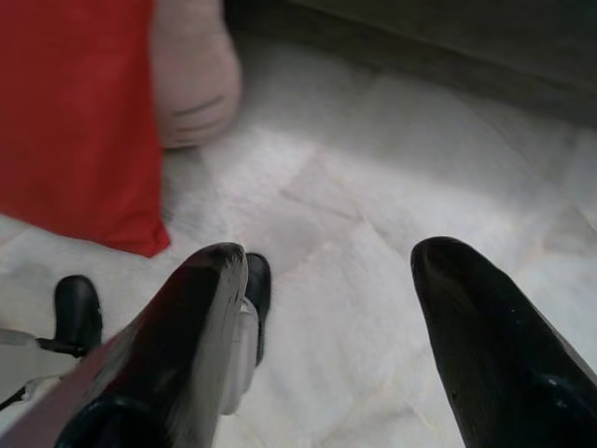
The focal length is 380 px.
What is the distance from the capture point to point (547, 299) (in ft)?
2.09

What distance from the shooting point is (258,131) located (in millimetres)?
629

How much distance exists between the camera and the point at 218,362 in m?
0.08

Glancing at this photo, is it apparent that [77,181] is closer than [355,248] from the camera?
Yes

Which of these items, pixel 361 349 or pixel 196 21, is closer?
pixel 196 21

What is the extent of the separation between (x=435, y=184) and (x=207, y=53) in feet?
1.35

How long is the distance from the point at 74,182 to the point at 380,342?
0.50 m

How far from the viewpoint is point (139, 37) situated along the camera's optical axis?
0.35 m

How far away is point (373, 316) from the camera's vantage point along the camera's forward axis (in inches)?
24.61

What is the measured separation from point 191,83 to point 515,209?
55.1cm

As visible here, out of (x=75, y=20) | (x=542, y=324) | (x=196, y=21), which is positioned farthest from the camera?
(x=196, y=21)

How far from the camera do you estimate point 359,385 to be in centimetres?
62.1

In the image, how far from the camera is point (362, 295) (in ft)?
2.05

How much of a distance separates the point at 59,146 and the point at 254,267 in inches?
12.67

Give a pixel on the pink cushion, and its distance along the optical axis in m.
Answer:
(190, 79), 0.443 m

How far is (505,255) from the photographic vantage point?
63.6cm

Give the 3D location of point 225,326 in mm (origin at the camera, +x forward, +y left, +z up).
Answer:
(83, 16, -23)

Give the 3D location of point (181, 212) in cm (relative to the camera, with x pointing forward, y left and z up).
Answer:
(61.9, 19.0, 1.1)
